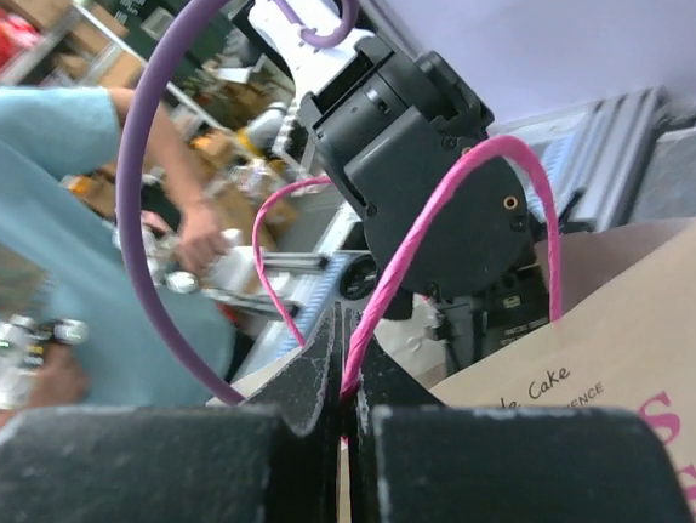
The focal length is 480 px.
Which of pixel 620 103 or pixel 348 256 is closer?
pixel 620 103

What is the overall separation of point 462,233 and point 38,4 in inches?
138.07

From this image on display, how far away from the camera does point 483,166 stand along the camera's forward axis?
155 mm

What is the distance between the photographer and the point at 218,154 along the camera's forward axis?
3.447 metres

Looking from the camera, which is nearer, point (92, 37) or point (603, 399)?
point (603, 399)

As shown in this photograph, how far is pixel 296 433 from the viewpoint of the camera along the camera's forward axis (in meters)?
0.043

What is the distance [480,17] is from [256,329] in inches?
28.23

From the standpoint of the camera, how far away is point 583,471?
0.032 metres

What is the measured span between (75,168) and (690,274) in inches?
35.90

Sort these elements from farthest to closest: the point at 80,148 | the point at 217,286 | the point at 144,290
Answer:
the point at 217,286
the point at 80,148
the point at 144,290

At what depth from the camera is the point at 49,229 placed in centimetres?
76.7

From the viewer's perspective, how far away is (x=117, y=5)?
13.489 feet

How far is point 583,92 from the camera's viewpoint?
25.94 inches

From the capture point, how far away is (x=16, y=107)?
0.743 meters

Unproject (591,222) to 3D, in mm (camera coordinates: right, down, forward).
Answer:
(281, -45, 541)

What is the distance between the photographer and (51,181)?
788mm

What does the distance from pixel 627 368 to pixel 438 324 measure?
0.090 m

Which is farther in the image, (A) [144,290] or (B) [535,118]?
(B) [535,118]

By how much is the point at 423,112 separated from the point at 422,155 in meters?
0.083

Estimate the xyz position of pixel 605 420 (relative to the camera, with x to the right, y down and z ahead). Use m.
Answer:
(0.019, 0.011, 0.034)

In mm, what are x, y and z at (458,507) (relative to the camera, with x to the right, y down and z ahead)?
(7, 16, 30)

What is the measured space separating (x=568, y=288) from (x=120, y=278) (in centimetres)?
79.7

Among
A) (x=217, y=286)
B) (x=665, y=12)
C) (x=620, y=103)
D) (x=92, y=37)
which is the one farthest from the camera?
(x=92, y=37)
